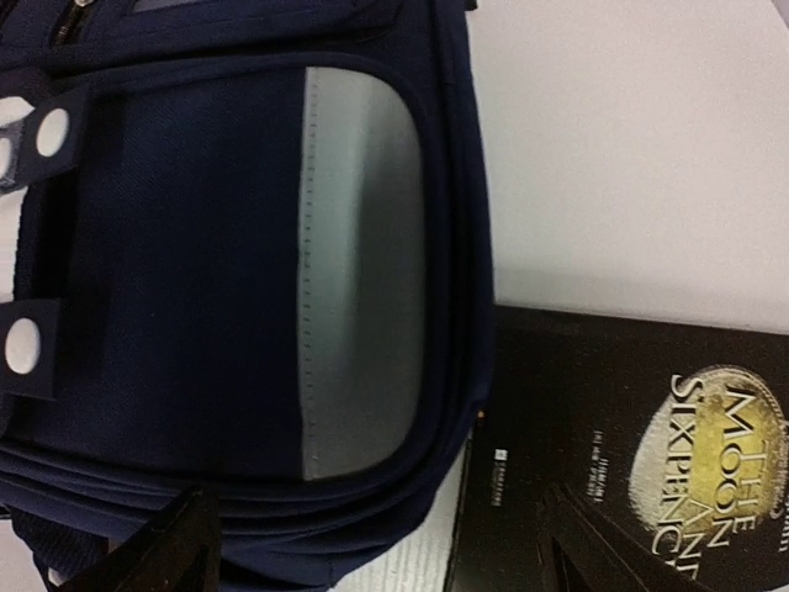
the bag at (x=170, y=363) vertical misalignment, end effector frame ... 0.022 metres up
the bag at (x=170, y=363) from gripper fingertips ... 0.073 metres
